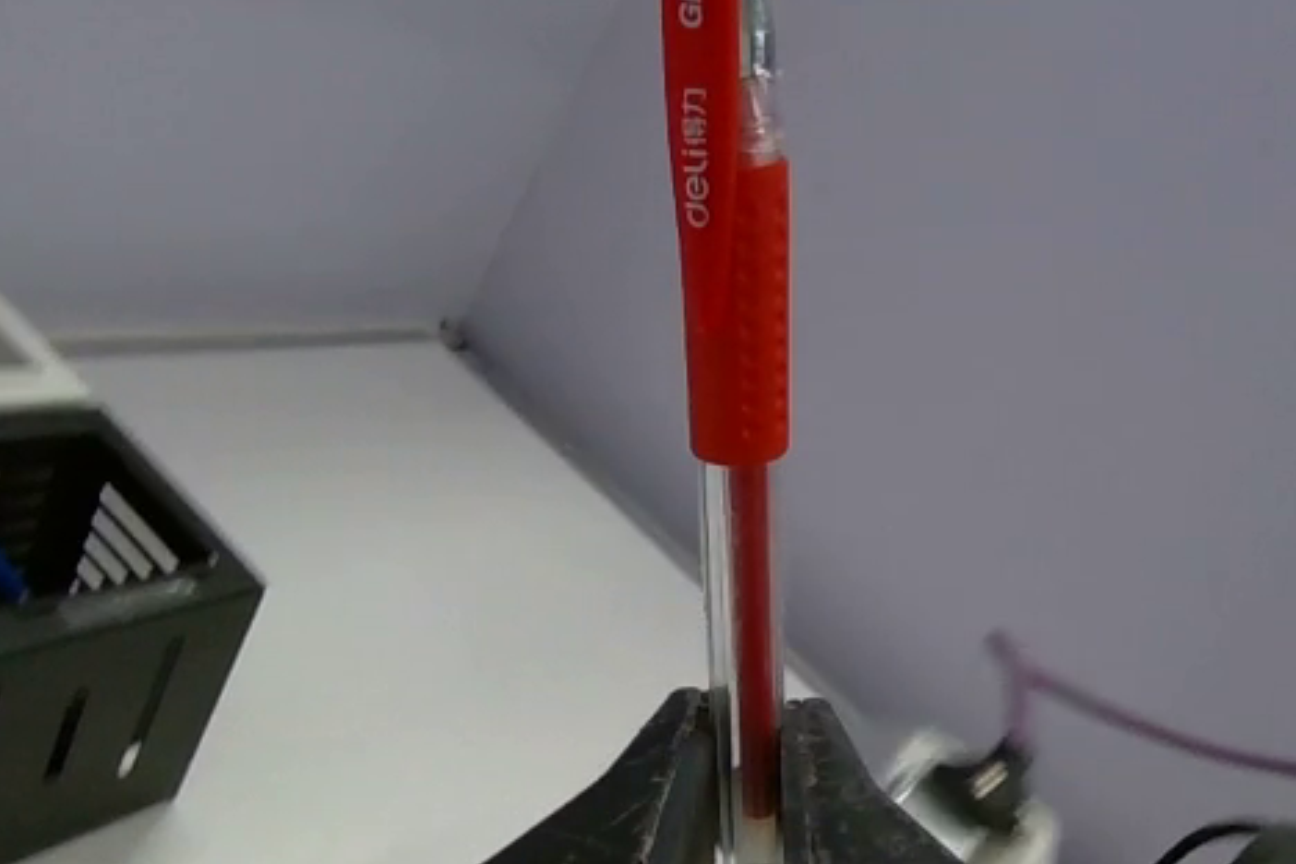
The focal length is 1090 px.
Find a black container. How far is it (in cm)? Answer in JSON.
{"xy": [56, 707], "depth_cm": 35.5}
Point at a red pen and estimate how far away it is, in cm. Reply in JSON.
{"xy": [726, 164], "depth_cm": 9.5}
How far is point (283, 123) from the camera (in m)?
0.676
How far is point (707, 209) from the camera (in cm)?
9.7
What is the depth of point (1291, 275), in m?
0.664
